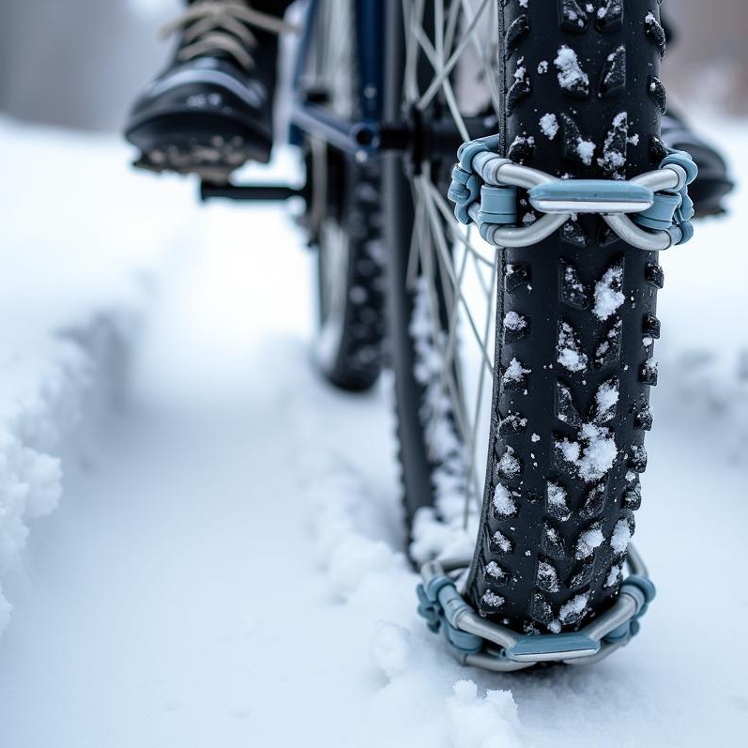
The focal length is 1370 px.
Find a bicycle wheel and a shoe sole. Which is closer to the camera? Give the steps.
Bicycle wheel: pixel (343, 179), depth ≈ 135.8 cm
Shoe sole: pixel (196, 146), depth ≈ 111.6 cm
Comparison: 111.6 < 135.8
Answer: shoe sole
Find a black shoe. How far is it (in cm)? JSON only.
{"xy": [211, 94], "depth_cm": 109.8}
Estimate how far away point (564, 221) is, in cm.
76.0
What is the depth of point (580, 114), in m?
0.763
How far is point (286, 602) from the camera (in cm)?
94.5
